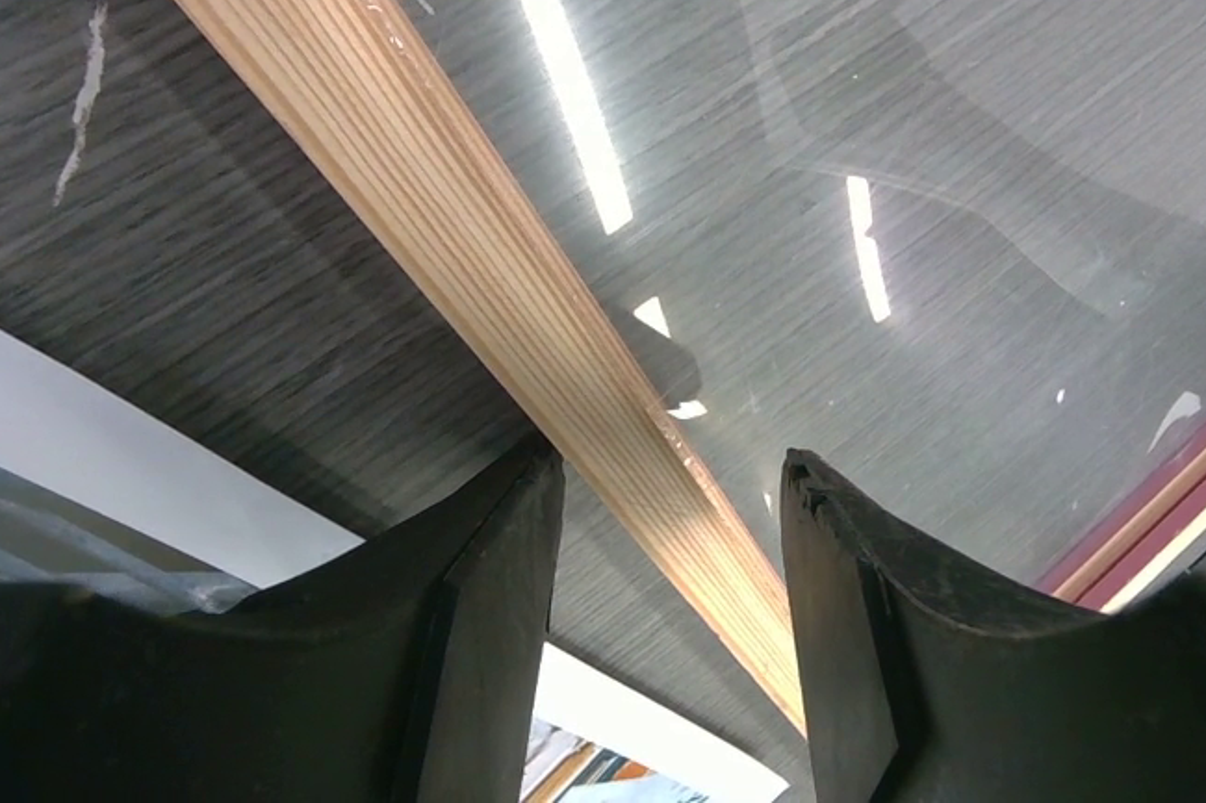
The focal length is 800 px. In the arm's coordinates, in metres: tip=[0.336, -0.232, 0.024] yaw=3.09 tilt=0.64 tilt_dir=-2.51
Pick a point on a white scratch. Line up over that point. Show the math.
White scratch: pixel (99, 15)
Spot straight below the gripper: (663, 458)
Offset right in the picture ≈ -0.067 m
Offset up in the picture ≈ 0.078 m
Picture right, in the arm's axes = (cos(yaw), sin(yaw)) = (cos(3.09), sin(3.09)) = (-0.999, 0.052)
Picture up, in the arm's axes = (-sin(yaw), cos(yaw)) = (-0.052, -0.999)
Move = offset right × picture right + offset up × picture up = -0.067 × (-0.999, 0.052) + 0.078 × (-0.052, -0.999) = (0.063, -0.081) m
New position = tip + move = (0.336, -0.232) + (0.063, -0.081) = (0.399, -0.313) m
Distance to move = √(0.063² + (-0.081)²) = 0.103 m
Lined up before moving (within 0.02 m)? 0.103 ≥ 0.02, so no
